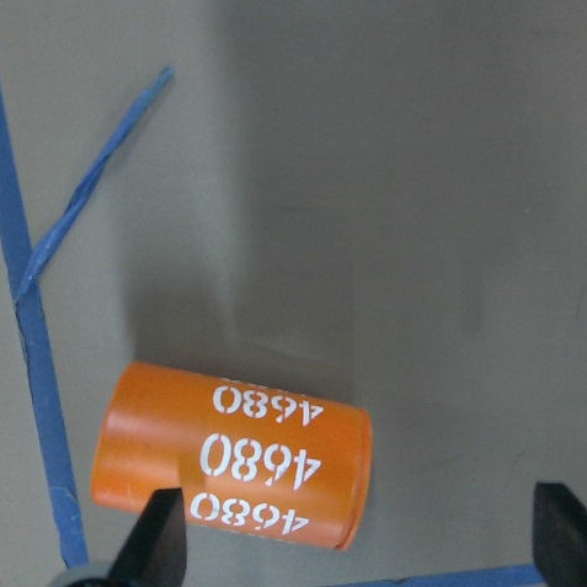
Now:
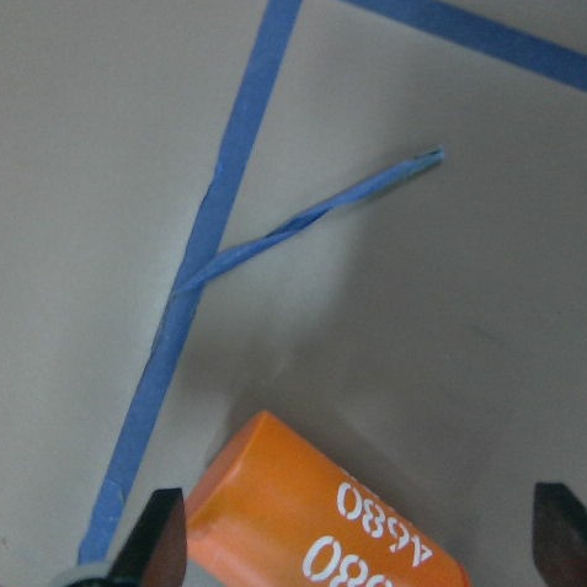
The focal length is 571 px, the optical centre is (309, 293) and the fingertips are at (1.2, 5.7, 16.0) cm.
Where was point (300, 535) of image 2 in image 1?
[188, 444]
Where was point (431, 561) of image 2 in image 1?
[322, 415]
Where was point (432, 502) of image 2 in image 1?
[327, 369]
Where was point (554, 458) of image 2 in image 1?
[406, 285]
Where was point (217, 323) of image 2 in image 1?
[65, 307]
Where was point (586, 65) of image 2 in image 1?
out of view
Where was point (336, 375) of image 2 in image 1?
[191, 302]
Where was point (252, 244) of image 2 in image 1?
[56, 226]
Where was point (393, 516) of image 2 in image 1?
[278, 394]
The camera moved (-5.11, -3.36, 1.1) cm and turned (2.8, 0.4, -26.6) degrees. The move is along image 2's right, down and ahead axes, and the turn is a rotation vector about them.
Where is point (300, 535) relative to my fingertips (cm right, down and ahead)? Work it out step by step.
In image 1: (188, 444)
Lens distortion: small
Without the rotation = (188, 444) rotated by (-2.8, -0.4, 26.6) degrees = (121, 401)
Parallax in x = 121 − 300 = -179 px
Pixels from centre = 121 − 309 = -188 px
Depth = (focal length × move right − pixels from centre × move ahead) ÷ parallax = (571 × (-5.11) − (-188) × 1.1) ÷ (-179) = (-2917.81 − (-206.8)) ÷ (-179) = -2711.01 ÷ (-179) = 15.1 cm
Right of the camera = (x − centre x) × depth ÷ focal length = (300 − 309) × 15.1 ÷ 571 = -0.2 cm
Down from the camera = (y − centre y) × depth ÷ focal length = (535 − 293) × 15.1 ÷ 571 = 6.4 cm
From the fingertips = (right, down, depth) − fingertips = (-0.2, 6.4, 15.1) − (1.2, 5.7, 16.0) = (-1.4, 0.7, -0.9) cm
Between the fingers? yes
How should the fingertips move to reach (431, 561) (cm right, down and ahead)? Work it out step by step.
In image 1: (322, 415)
Lens distortion: small
Without the rotation = (322, 415) rotated by (-2.8, -0.4, 26.6) degrees = (255, 435)
Parallax in x = 255 − 431 = -176 px
Pixels from centre = 255 − 309 = -54 px
Depth = (focal length × move right − pixels from centre × move ahead) ÷ parallax = (571 × (-5.11) − (-54) × 1.1) ÷ (-176) = (-2917.81 − (-59.4)) ÷ (-176) = -2858.41 ÷ (-176) = 16.2 cm
Right of the camera = (x − centre x) × depth ÷ focal length = (431 − 309) × 16.2 ÷ 571 = 3.5 cm
Down from the camera = (y − centre y) × depth ÷ focal length = (561 − 293) × 16.2 ÷ 571 = 7.6 cm
From the fingertips = (right, down, depth) − fingertips = (3.5, 7.6, 16.2) − (1.2, 5.7, 16.0) = (2.3, 1.9, 0.2) cm
Between the fingers? no
